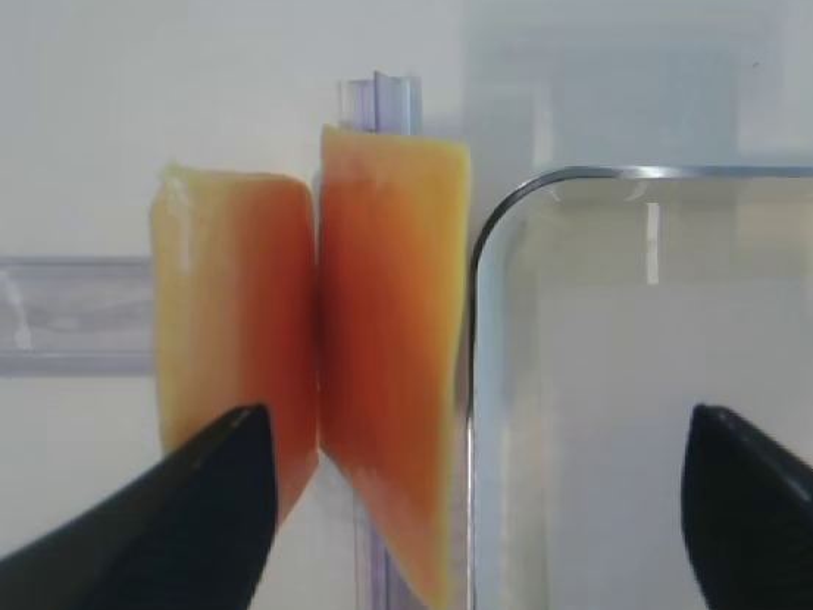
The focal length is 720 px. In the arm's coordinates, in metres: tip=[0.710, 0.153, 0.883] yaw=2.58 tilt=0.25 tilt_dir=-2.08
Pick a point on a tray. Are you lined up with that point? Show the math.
Tray: pixel (500, 388)
Where the gripper would land: (476, 325)
Offset right in the picture ≈ 0.006 m
Offset up in the picture ≈ -0.020 m
Picture right, in the arm's axes = (cos(yaw), sin(yaw)) = (cos(2.58), sin(2.58)) = (-0.846, 0.533)
Picture up, in the arm's axes = (-sin(yaw), cos(yaw)) = (-0.533, -0.846)
Move = offset right × picture right + offset up × picture up = 0.006 × (-0.846, 0.533) + (-0.020) × (-0.533, -0.846) = (0.006, 0.020) m
New position = tip + move = (0.710, 0.153) + (0.006, 0.020) = (0.716, 0.173) m
Length of the move = √(0.006² + 0.020²) = 0.021 m
Lined up (within 0.02 m)? 0.021 ≥ 0.02, so no
